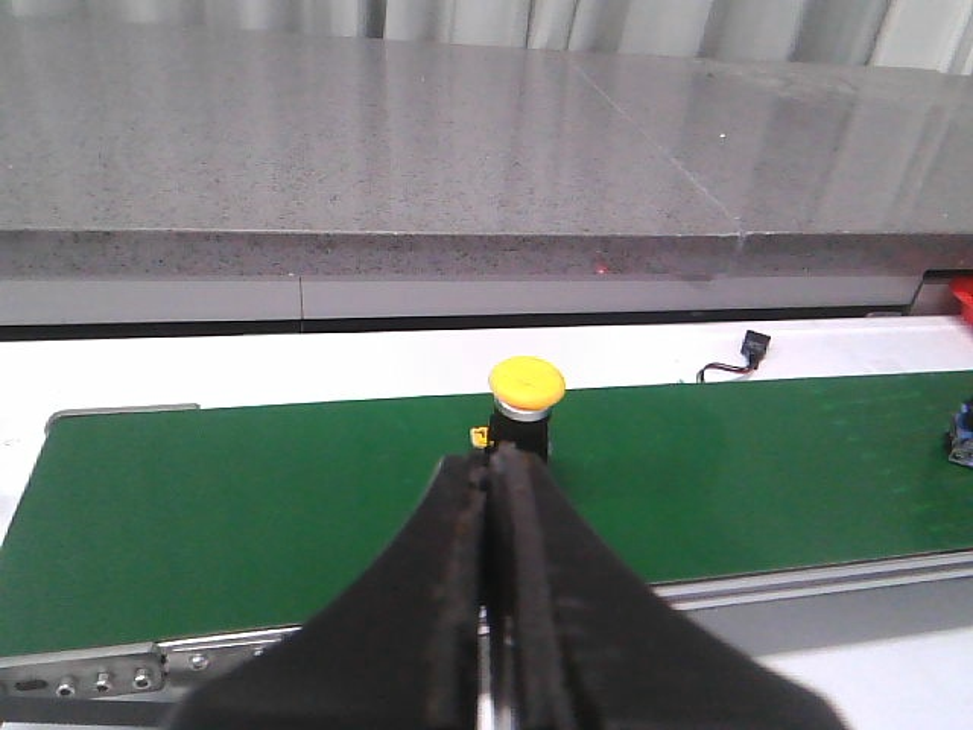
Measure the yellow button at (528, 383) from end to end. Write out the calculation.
Actual size ≈ 3.8 cm
Opposite edges: (490, 383), (564, 383)
Size in pixels = 564 - 490 = 74 px
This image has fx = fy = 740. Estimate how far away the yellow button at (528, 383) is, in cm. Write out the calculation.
Depth = focal length × actual size / size in pixels = 740 × 3.8 / 74 = 38.0 cm
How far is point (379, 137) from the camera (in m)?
0.763
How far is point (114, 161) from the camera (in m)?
0.644
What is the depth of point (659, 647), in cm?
6.6
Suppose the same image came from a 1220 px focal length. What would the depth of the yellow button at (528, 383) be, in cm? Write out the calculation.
Depth = focal length × actual size / size in pixels = 1220 × 3.8 / 74 = 62.6 cm
